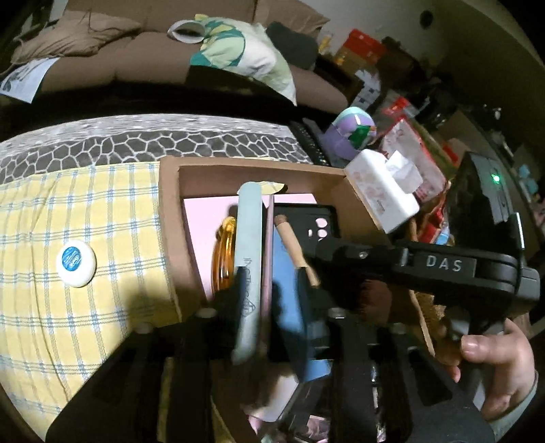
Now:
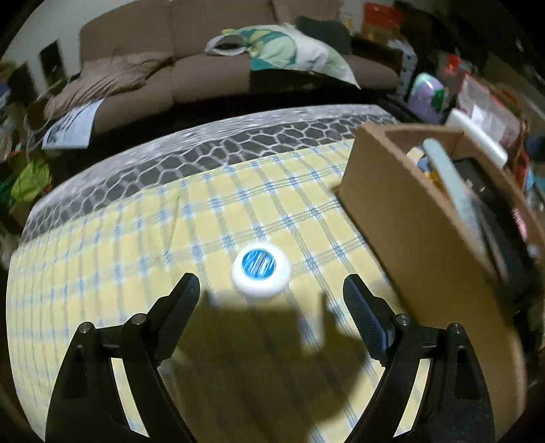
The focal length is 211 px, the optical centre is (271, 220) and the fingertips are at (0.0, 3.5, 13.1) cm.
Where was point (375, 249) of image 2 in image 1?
[171, 273]
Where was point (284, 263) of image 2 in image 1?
[88, 263]
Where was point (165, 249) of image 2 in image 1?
[30, 230]
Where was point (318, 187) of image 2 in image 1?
[151, 202]
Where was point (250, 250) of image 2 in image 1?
[70, 246]
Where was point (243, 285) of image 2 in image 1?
[59, 271]
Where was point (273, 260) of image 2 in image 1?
[80, 258]
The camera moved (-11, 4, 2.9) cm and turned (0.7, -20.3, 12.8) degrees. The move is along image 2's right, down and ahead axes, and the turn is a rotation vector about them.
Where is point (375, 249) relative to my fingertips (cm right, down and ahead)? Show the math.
In image 1: (171, 273)
Lens distortion: too large to triangulate
Estimated depth ~ 17.2 cm
Right of the camera ~ 9.4 cm
Down from the camera ~ 2.6 cm
From the fingertips = (right, down, depth) - fingertips = (9.4, 2.6, 17.2) - (0.0, 3.5, 13.1) = (9.4, -0.9, 4.1) cm
Between the fingers? no
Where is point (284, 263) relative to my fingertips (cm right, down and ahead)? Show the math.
In image 1: (88, 263)
Lens distortion: too large to triangulate
Estimated depth ~ 15.6 cm
Right of the camera = (x - centre x) * depth / focal length = (284 - 271) * 15.6 / 211 = 1.0 cm
Down from the camera = (y - centre y) * depth / focal length = (263 - 220) * 15.6 / 211 = 3.2 cm
From the fingertips = (right, down, depth) - fingertips = (1.0, 3.2, 15.6) - (0.0, 3.5, 13.1) = (1.0, -0.3, 2.5) cm
Between the fingers? no
